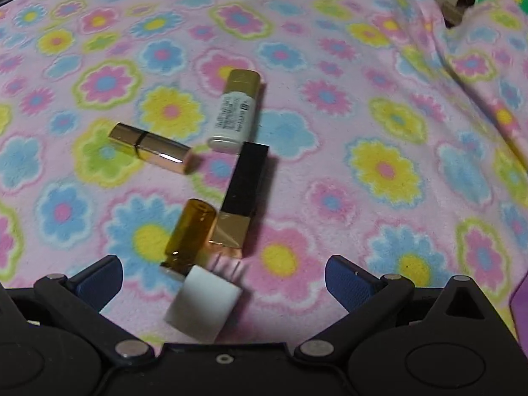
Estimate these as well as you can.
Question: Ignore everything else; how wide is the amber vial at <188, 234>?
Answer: 2.1 cm

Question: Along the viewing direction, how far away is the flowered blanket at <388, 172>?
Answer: 22.4 cm

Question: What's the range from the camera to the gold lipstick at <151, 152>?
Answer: 22.6 cm

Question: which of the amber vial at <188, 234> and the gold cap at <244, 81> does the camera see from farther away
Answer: the gold cap

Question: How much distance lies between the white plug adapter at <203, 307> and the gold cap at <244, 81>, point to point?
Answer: 18.4 cm

